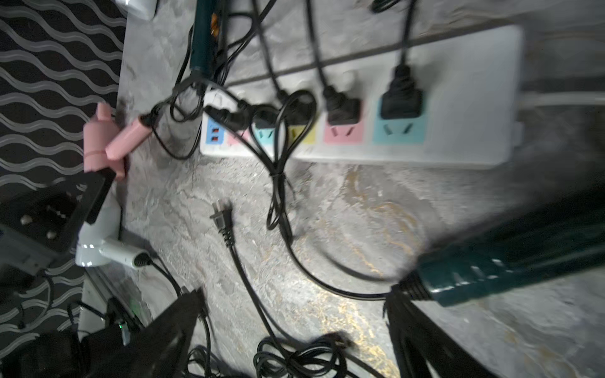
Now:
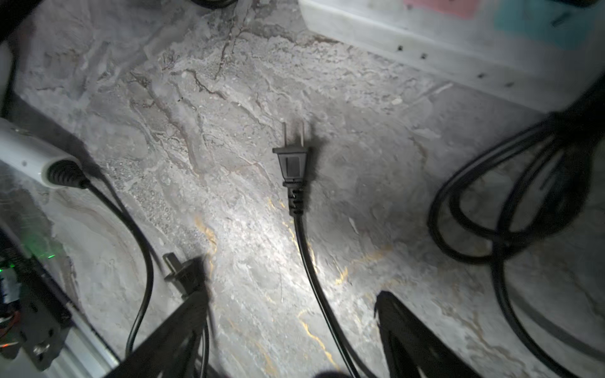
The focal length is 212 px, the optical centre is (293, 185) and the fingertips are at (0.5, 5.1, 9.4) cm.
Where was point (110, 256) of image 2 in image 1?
[165, 301]
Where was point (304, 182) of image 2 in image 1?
[229, 228]
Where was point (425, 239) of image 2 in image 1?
[283, 239]
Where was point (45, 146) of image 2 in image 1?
[133, 248]
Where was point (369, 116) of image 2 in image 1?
[247, 185]
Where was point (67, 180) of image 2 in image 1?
[142, 262]
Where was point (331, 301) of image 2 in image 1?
[256, 291]
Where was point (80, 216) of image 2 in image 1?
[151, 283]
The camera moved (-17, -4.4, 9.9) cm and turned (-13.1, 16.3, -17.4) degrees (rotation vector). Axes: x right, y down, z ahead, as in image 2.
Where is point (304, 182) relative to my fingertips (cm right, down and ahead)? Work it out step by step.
Match in image 1: (229, 228)
Lens distortion: small
Without the rotation = (229, 228) rotated by (13.1, -16.3, 17.4) degrees = (152, 148)
Parallax in x = 152 - 304 = -152 px
Pixels from centre = 152 - 293 = -141 px
Depth = (focal length × move right - pixels from centre × move ahead) / parallax = (212 × (-17) - (-141) × 9.9) / (-152) = (-3604 - (-1395.9)) / (-152) = -2208.1 / (-152) = 14.5 cm
Right of the camera = (x - centre x) × depth / focal length = (304 - 293) × 14.5 / 212 = 0.8 cm
Down from the camera = (y - centre y) × depth / focal length = (182 - 185) × 14.5 / 212 = -0.2 cm
From the fingertips = (right, down, depth) - fingertips = (0.8, -0.2, 14.5) - (0.5, 5.1, 9.4) = (0.3, -5.3, 5.1) cm
Is that point where the fingertips would close? no
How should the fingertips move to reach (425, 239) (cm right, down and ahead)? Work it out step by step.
Match in image 1: (283, 239)
Lens distortion: small
Without the rotation = (283, 239) rotated by (13.1, -16.3, 17.4) degrees = (213, 177)
Parallax in x = 213 - 425 = -212 px
Pixels from centre = 213 - 293 = -80 px
Depth = (focal length × move right - pixels from centre × move ahead) / parallax = (212 × (-17) - (-80) × 9.9) / (-212) = (-3604 - (-792)) / (-212) = -2812 / (-212) = 13.3 cm
Right of the camera ≈ 8.4 cm
Down from the camera ≈ 3.2 cm
From the fingertips = (right, down, depth) - fingertips = (8.4, 3.2, 13.3) - (0.5, 5.1, 9.4) = (7.9, -1.9, 3.9) cm
Is that point where the fingertips would close? no
